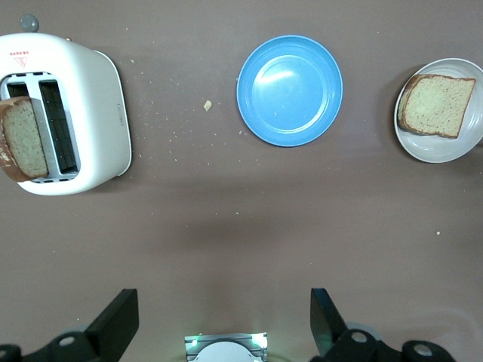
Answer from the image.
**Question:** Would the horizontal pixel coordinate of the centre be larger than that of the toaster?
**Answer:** yes

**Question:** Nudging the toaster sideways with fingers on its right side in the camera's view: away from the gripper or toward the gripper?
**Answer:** away from the gripper

